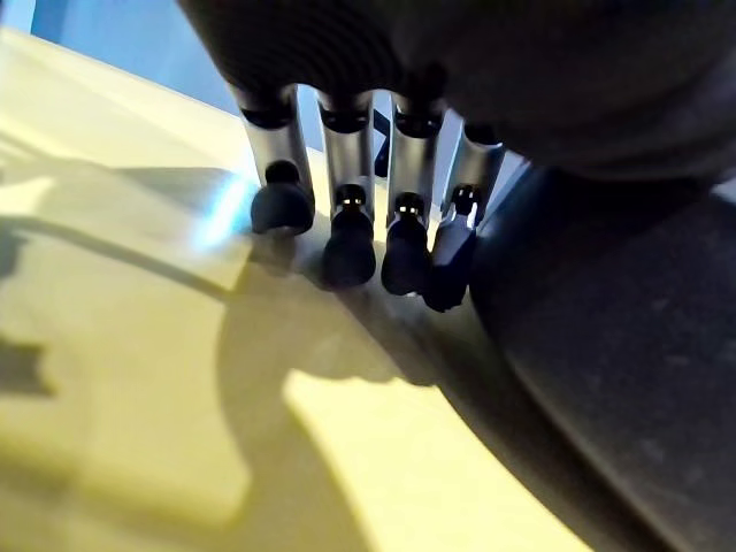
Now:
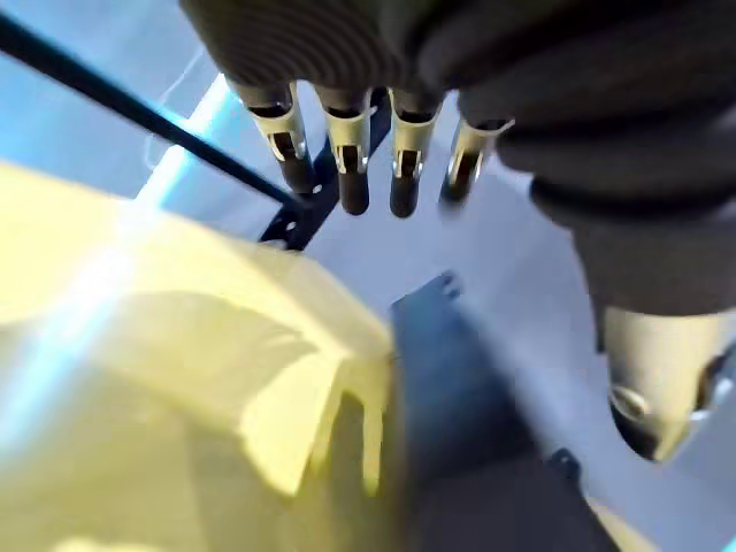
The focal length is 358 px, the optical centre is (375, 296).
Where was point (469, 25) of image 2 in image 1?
on the gripper
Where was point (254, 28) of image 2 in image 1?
on the gripper
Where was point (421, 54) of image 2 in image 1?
on the gripper
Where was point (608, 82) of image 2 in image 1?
on the gripper
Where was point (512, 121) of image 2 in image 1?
on the gripper
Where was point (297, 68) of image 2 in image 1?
on the gripper
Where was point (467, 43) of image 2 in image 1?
on the gripper
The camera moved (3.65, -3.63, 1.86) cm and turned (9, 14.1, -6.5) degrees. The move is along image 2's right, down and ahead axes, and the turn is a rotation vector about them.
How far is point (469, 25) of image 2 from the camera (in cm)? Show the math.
In image 1: it moves with the camera, so can't triangulate
Estimated depth: about 3.9 cm
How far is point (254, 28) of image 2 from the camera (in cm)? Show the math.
In image 1: it moves with the camera, so can't triangulate
Estimated depth: about 4.7 cm
